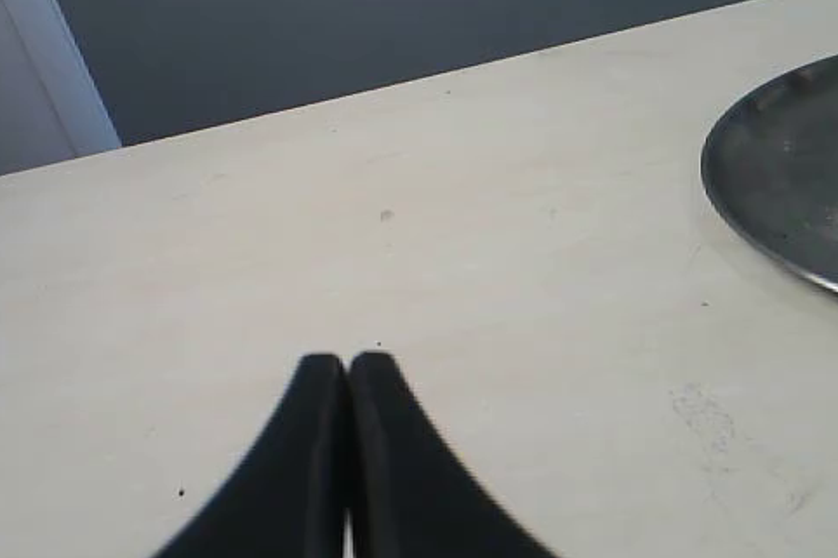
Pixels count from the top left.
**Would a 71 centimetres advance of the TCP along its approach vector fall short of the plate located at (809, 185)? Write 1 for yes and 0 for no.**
0

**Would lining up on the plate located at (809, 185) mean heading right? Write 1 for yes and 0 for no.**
1

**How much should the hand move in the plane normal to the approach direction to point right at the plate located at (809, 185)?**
right: 24.3 centimetres; down: 8.2 centimetres

